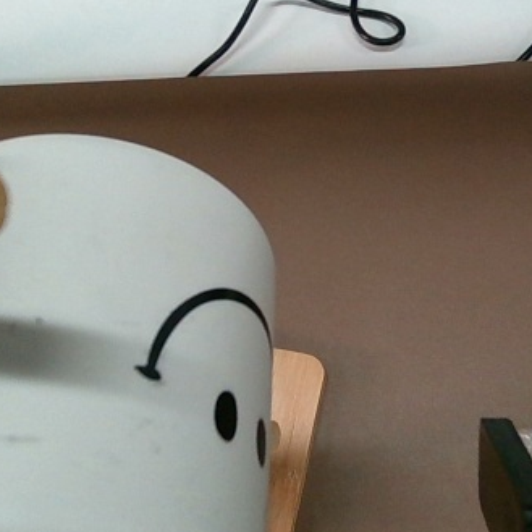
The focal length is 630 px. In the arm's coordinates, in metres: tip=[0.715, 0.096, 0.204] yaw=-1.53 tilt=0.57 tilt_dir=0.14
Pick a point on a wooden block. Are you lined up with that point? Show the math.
Wooden block: pixel (298, 375)
Where the gripper would land: (305, 437)
Offset right in the image ≈ -0.033 m
Offset up in the image ≈ 0.058 m
Image right, in the arm's axes = (cos(yaw), sin(yaw)) = (cos(-1.53), sin(-1.53)) = (0.041, -0.999)
Image up, in the arm's axes = (-sin(yaw), cos(yaw)) = (0.999, 0.041)
Move = offset right × image right + offset up × image up = -0.033 × (0.041, -0.999) + 0.058 × (0.999, 0.041) = (0.057, 0.035) m
New position = tip + move = (0.715, 0.096) + (0.057, 0.035) = (0.772, 0.131) m
Length of the move = √(0.057² + 0.035²) = 0.067 m
Lined up (within 0.02 m)? 0.067 ≥ 0.02, so no
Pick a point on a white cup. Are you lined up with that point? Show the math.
White cup: pixel (0, 443)
Where the gripper would land: (305, 437)
Offset right in the image ≈ -0.033 m
Offset up in the image ≈ -0.010 m
Image right, in the arm's axes = (cos(yaw), sin(yaw)) = (cos(-1.53), sin(-1.53)) = (0.041, -0.999)
Image up, in the arm's axes = (-sin(yaw), cos(yaw)) = (0.999, 0.041)
Move = offset right × image right + offset up × image up = -0.033 × (0.041, -0.999) + (-0.010) × (0.999, 0.041) = (-0.011, 0.033) m
New position = tip + move = (0.715, 0.096) + (-0.011, 0.033) = (0.704, 0.129) m
Length of the move = √((-0.011)² + 0.033²) = 0.035 m
Lined up (within 0.02 m)? 0.035 ≥ 0.02, so no
